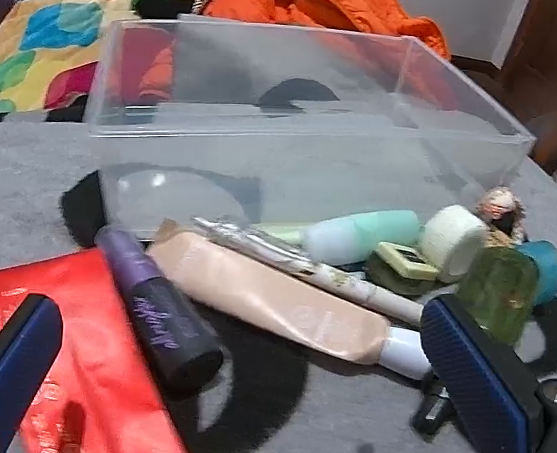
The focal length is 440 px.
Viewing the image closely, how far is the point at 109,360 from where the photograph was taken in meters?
0.151

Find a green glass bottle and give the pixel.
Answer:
[504,291]

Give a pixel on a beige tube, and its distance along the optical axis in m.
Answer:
[277,305], 0.195 m

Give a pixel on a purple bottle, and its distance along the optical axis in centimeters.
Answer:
[156,312], 16.5 centimeters

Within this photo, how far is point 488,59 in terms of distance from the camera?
2316mm

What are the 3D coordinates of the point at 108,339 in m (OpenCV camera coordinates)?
(-0.064, 0.045, 0.156)

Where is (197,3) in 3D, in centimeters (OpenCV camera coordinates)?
(-11.2, -31.3, 55.0)

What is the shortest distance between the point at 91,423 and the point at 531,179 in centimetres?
38.7

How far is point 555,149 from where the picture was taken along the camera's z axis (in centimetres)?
133.5

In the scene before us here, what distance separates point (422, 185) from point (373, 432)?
14.7cm

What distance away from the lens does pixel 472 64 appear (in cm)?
228.6

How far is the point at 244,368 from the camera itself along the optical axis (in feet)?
0.595

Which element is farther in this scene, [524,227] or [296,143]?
[524,227]

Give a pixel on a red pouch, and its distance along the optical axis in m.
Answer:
[93, 398], 0.140 m

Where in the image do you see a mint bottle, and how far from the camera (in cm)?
[355, 238], 22.7 cm

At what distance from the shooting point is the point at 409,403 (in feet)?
0.591

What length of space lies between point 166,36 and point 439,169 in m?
0.215

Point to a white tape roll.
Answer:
(454,242)

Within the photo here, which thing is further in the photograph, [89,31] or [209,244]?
[89,31]

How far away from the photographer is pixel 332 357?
0.193 meters

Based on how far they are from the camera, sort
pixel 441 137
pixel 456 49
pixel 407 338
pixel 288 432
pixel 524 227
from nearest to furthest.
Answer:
pixel 288 432
pixel 407 338
pixel 441 137
pixel 524 227
pixel 456 49

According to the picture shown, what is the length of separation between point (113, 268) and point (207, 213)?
6.0cm

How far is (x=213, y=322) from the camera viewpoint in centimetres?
19.7
